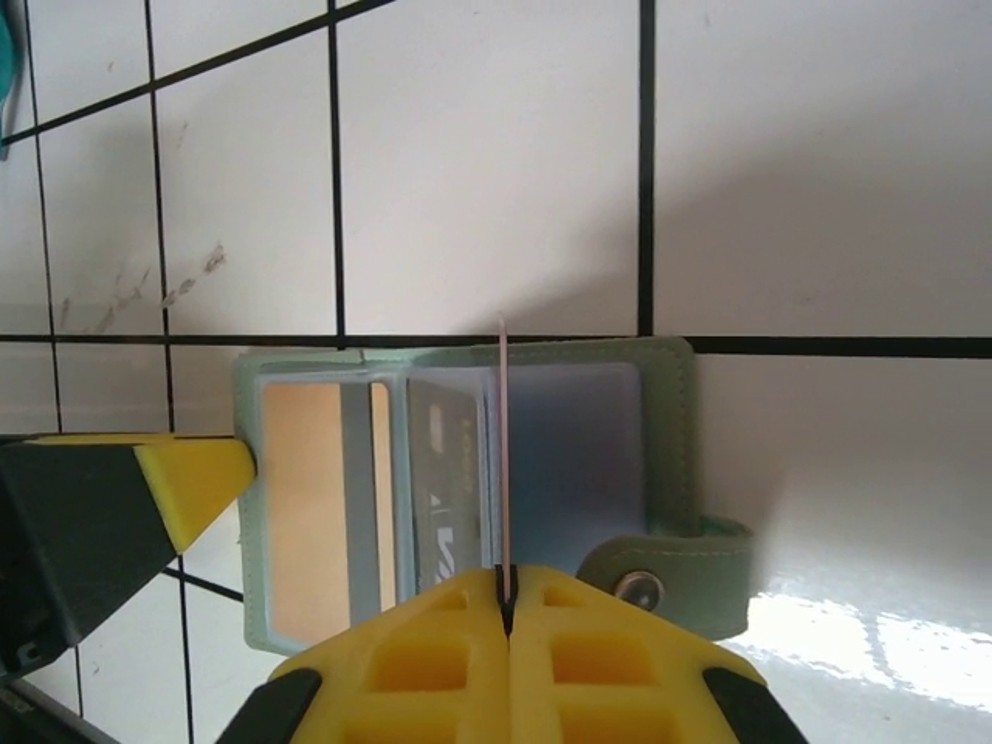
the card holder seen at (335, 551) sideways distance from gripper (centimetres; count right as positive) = -5
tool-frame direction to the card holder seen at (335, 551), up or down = down
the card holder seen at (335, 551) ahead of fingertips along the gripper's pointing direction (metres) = 0.08
